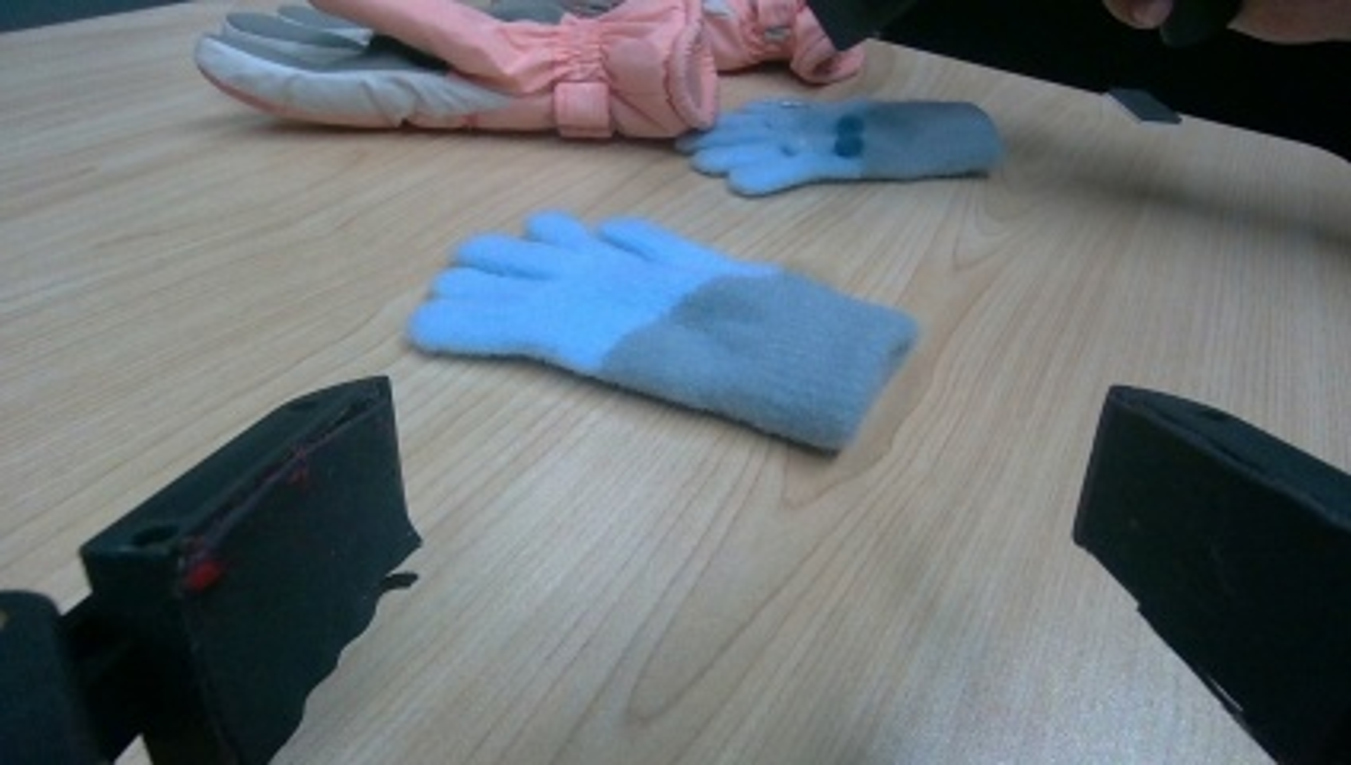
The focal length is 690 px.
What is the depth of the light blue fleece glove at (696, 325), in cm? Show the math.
Physical size ≈ 13.2 cm
Opposite edges: (454, 265), (890, 374)
Apparent size = √((890 − 454)² + (374 − 265)²) = 449 px
Distance from the camera = focal length × physical size / apparent size = 690 × 13.2 / 449 = 20.3 cm
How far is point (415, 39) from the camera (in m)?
0.267
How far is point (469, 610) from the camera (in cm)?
13.5
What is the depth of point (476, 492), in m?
0.156
